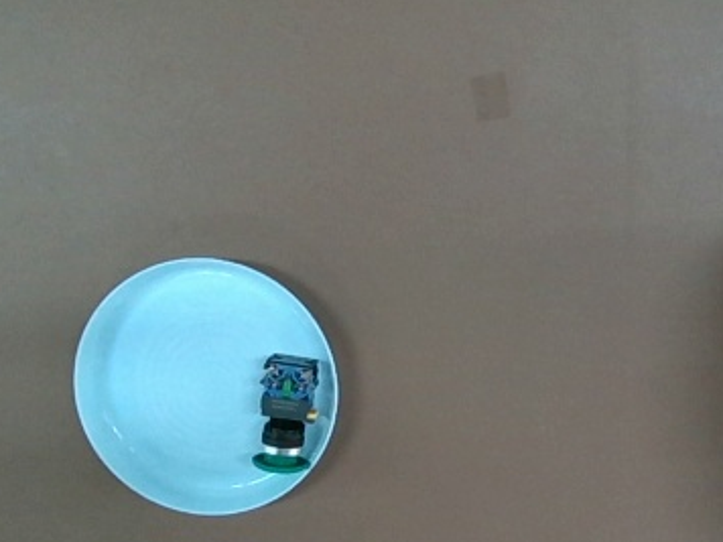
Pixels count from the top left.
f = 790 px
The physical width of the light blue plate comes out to 7.2 inches.
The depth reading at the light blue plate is 21.9 inches.
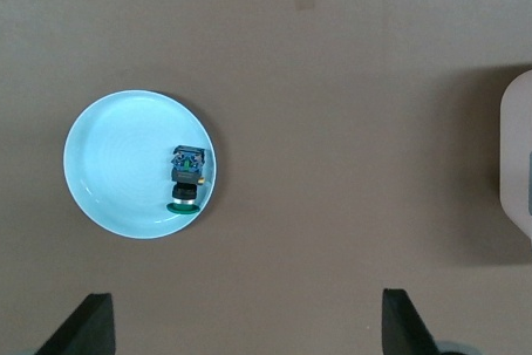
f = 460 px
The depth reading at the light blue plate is 21.9 inches.
